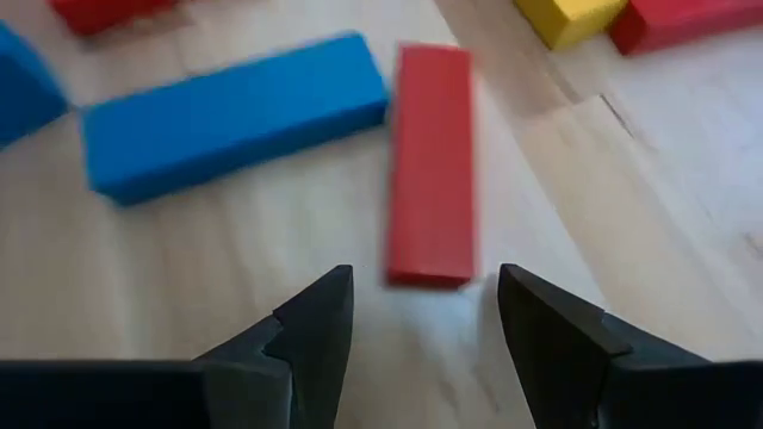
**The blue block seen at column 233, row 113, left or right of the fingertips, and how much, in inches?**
Left by 2.3 in

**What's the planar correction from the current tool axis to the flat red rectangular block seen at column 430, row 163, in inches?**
Right by 0.1 in, then up by 1.2 in

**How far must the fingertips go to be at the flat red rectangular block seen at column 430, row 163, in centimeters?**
Roughly 3.5 cm

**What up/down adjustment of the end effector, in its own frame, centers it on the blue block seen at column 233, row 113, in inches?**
Up by 1.7 in

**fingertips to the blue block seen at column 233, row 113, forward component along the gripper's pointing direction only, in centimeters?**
Roughly 2.5 cm

